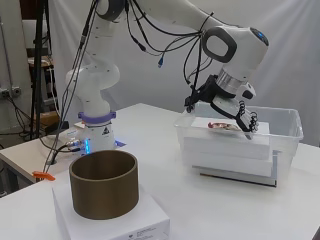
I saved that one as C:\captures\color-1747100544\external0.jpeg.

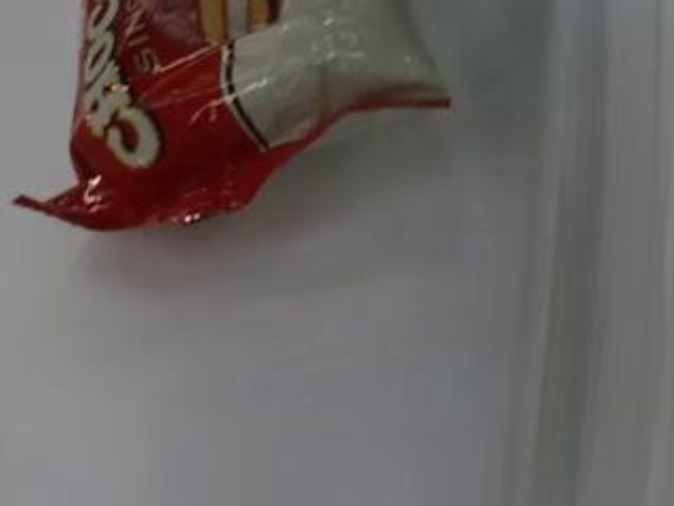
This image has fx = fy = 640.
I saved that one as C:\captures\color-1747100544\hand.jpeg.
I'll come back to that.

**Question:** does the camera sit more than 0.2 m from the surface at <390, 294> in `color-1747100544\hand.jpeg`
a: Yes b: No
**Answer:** a

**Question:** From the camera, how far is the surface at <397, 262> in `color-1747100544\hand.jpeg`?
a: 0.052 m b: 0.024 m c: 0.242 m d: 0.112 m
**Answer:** c

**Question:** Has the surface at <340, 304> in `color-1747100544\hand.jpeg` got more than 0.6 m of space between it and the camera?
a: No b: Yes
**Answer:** a

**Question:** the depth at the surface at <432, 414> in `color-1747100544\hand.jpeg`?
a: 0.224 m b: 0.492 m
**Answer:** a

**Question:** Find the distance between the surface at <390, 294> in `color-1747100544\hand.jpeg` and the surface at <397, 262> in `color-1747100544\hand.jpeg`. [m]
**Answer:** 0.012 m

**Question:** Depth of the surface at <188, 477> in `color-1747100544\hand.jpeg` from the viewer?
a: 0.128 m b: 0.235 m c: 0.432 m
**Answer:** b

